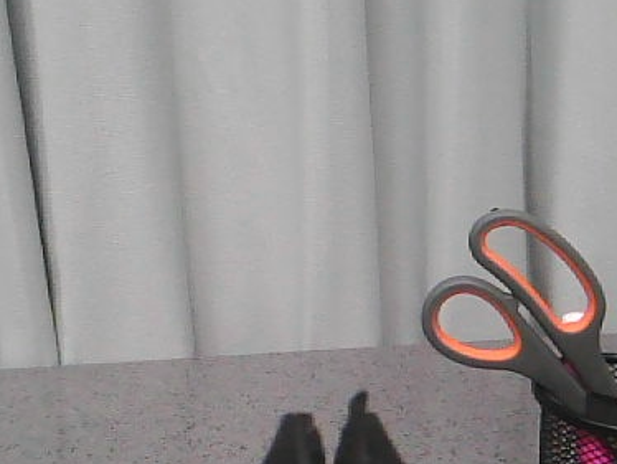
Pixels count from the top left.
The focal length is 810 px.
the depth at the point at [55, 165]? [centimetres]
61.4 cm
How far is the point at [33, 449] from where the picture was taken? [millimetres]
523 mm
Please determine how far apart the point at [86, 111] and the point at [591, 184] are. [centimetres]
41.5 cm
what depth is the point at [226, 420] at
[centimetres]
55.8 cm
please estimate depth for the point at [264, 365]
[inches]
25.6 in
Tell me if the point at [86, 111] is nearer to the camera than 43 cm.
no
